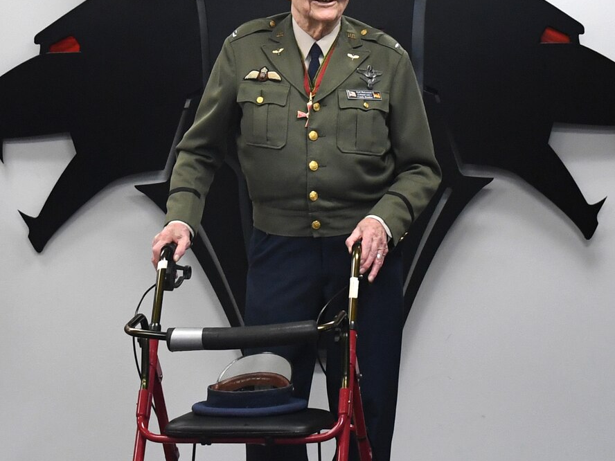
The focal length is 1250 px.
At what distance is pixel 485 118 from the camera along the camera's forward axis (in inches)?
164

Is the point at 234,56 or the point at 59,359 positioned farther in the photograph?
the point at 59,359

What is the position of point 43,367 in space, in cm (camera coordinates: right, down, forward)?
(-87, 45, 418)

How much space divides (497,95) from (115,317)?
1.47 m

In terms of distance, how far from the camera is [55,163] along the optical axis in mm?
4197

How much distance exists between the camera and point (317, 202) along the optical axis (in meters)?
2.70

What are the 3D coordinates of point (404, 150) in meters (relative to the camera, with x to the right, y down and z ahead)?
(0.22, -0.18, 2.78)

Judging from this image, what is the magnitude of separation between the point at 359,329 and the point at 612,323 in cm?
178

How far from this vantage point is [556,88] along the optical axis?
4.17m

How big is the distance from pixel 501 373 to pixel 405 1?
128 centimetres

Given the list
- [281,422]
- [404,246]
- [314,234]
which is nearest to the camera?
[281,422]

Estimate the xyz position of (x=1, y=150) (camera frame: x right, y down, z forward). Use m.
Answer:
(-1.01, -0.26, 4.19)

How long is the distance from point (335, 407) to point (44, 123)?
1.84m

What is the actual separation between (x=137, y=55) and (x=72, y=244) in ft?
2.17

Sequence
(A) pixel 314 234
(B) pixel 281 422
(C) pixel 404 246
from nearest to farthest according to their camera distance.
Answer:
(B) pixel 281 422
(A) pixel 314 234
(C) pixel 404 246

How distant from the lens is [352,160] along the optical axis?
2.72m

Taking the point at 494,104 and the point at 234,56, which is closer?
the point at 234,56

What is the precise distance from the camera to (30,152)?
419 cm

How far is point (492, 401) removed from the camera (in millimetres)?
4184

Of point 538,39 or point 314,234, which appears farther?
point 538,39

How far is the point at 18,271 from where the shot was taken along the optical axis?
4.18 m

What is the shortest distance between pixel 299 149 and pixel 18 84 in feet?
5.74

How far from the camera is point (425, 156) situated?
9.13 ft
